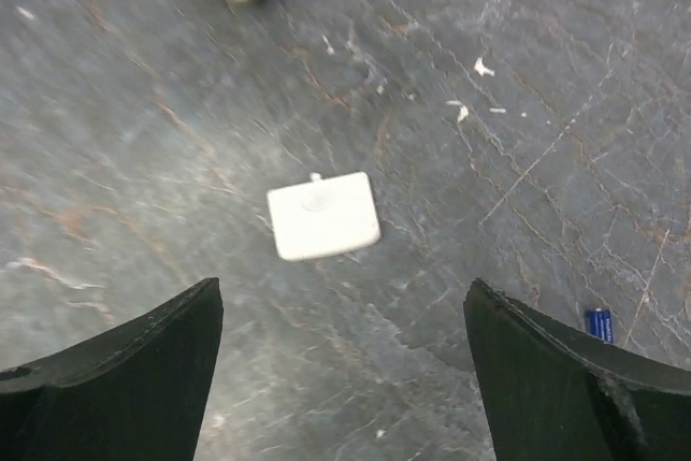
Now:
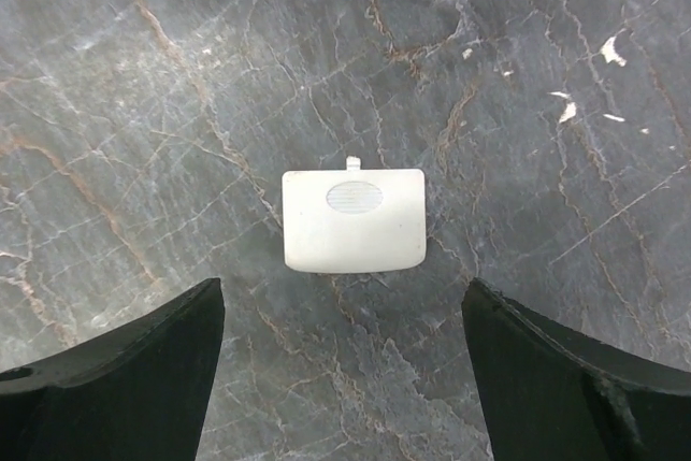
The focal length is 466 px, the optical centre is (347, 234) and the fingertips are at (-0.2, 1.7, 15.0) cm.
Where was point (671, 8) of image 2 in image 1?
[515, 31]
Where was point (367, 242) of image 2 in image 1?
[335, 230]
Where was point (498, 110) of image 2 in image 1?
[411, 122]
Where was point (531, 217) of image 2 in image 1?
[456, 192]
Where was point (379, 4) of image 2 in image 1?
[314, 72]
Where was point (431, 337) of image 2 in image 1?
[402, 297]
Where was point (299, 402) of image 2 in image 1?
[310, 366]
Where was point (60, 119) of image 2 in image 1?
[116, 186]
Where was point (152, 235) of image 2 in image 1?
[184, 254]
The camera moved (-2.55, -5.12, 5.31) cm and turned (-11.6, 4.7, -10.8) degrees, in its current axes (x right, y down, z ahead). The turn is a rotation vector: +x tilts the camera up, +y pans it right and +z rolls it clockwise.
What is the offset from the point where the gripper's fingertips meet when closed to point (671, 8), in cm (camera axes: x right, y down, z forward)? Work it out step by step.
Same point in image 1: (515, 31)
Lens distortion: small
Without the rotation = (515, 31) rotated by (11.6, -4.7, 10.8) degrees = (535, -48)
Disparity in x = 535 - 671 = -136 px
Pixels from centre = 535 - 347 = 188 px
Depth = (focal length * move right - pixels from centre * move ahead) / disparity = (466 * (-2.55) - 188 * 5.31) / (-136) = (-1188.3 - 998.28) / (-136) = -2186.58 / (-136) = 16.1 cm
Right of the camera = (x - centre x) * depth / focal length = (671 - 347) * 16.1 / 466 = 11.2 cm
Down from the camera = (y - centre y) * depth / focal length = (8 - 234) * 16.1 / 466 = -7.8 cm
From the fingertips = (right, down, depth) - fingertips = (11.2, -7.8, 16.1) - (-0.2, 1.7, 15.0) = (11.4, -9.5, 1.1) cm
Between the fingers? no
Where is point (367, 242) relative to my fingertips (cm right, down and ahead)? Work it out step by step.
Same point in image 1: (335, 230)
Lens distortion: small
Without the rotation = (335, 230) rotated by (11.6, -4.7, 10.8) degrees = (306, 128)
Disparity in y = 128 - 242 = -114 px
Pixels from centre = 128 - 234 = -106 px
Depth = (focal length * move down - pixels from centre * move ahead) / disparity = (466 * (-5.12) - (-106) * 5.31) / (-114) = (-2385.92 - (-562.86)) / (-114) = -1823.06 / (-114) = 16.0 cm
Right of the camera = (x - centre x) * depth / focal length = (367 - 347) * 16.0 / 466 = 0.7 cm
Down from the camera = (y - centre y) * depth / focal length = (242 - 234) * 16.0 / 466 = 0.3 cm
From the fingertips = (right, down, depth) - fingertips = (0.7, 0.3, 16.0) - (-0.2, 1.7, 15.0) = (0.9, -1.4, 1.0) cm
Between the fingers? no
